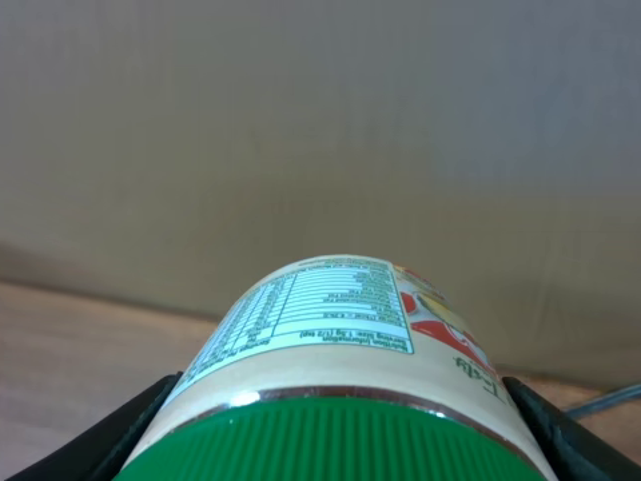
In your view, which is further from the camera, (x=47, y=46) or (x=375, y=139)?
(x=47, y=46)

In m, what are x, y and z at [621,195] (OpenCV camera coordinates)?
(0.113, -0.017, 0.156)

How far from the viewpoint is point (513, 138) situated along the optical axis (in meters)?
0.157

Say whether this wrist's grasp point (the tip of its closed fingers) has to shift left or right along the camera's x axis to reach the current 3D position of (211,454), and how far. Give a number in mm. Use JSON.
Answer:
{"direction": "left", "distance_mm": 17}

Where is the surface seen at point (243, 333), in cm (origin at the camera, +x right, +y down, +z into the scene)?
(-1.3, 1.5, 7.3)

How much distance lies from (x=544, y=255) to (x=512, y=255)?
13 millimetres

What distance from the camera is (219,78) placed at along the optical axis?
0.606ft

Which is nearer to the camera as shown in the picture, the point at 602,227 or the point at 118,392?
the point at 602,227

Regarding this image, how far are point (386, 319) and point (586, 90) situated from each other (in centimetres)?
11.9

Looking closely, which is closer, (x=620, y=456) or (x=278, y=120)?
(x=620, y=456)

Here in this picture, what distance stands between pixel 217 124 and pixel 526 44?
0.436ft

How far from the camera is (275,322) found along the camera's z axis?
0.071 metres

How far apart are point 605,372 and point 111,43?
294mm

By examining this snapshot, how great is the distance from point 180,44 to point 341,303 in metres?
0.154

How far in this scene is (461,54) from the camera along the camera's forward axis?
14.4 cm

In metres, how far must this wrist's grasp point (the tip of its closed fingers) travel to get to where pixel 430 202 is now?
0.117

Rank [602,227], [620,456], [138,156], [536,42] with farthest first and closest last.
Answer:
[138,156]
[602,227]
[536,42]
[620,456]

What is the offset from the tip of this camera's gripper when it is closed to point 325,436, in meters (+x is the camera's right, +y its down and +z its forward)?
(-0.004, -0.012, -0.045)

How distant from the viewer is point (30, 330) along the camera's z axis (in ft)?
1.208

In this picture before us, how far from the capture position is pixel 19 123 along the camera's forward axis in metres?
0.253

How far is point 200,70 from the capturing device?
0.610 ft

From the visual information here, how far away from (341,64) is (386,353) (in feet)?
0.426

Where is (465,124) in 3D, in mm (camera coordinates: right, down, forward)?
(55, -43, 160)

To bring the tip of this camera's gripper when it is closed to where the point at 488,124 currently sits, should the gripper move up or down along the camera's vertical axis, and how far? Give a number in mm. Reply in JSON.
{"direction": "up", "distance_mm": 77}

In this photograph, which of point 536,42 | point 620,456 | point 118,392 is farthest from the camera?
point 118,392

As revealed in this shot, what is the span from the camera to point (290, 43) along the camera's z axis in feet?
0.537

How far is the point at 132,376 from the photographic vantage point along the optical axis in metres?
0.312
